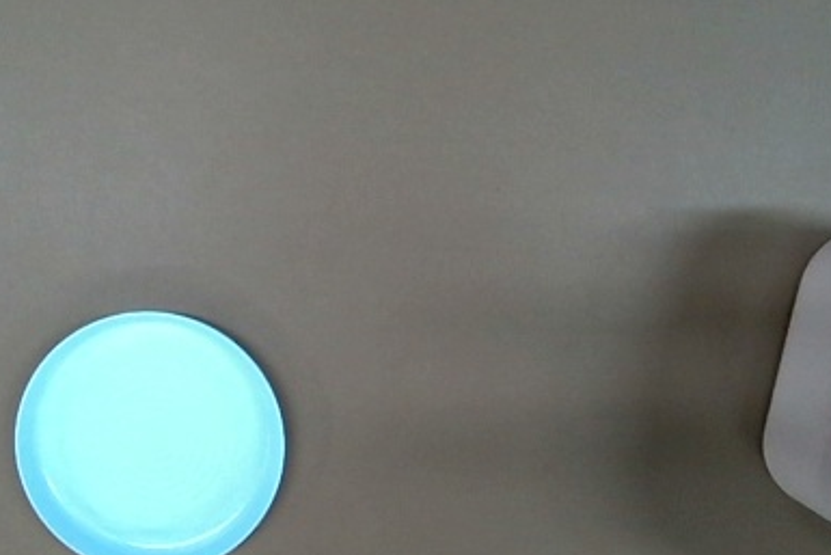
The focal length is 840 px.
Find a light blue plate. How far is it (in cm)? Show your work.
Location: (150, 441)
Opposite edges: (16, 442), (283, 442)
Size in pixels = 283 − 16 = 267 px
Actual size ≈ 18.7 cm
Depth = focal length × actual size ÷ size in pixels = 840 × 18.7 ÷ 267 = 58.8 cm
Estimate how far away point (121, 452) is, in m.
0.59
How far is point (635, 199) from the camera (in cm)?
57.8
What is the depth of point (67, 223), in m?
0.58
